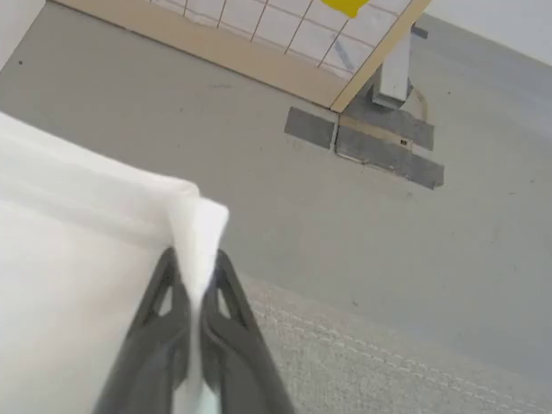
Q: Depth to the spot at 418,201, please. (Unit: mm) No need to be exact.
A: Roughly 674 mm
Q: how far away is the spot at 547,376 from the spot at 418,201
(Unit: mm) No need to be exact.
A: Roughly 265 mm
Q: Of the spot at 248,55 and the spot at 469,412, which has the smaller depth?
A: The spot at 469,412
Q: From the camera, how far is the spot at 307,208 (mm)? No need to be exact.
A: Roughly 608 mm
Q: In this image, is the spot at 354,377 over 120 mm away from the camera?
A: Yes
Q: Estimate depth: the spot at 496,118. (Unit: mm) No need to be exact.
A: Roughly 800 mm
